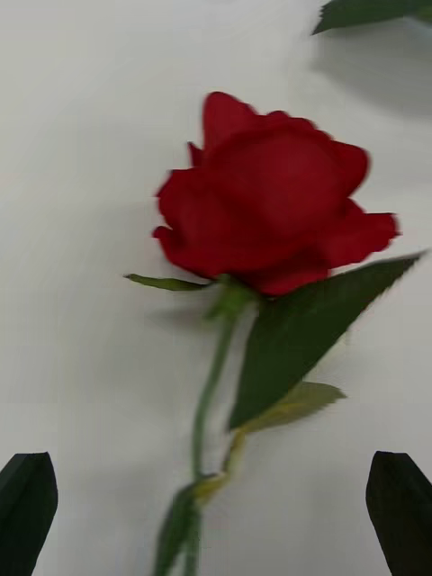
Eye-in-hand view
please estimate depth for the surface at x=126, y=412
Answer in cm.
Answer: About 16 centimeters.
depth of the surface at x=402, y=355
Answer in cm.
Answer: About 19 centimeters.
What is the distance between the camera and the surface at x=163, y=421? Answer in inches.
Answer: About 6 inches.
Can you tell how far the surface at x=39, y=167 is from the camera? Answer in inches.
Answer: About 7 inches.
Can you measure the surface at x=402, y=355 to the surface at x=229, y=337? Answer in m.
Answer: About 0.10 meters.
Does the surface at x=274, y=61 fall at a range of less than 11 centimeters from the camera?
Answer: No.
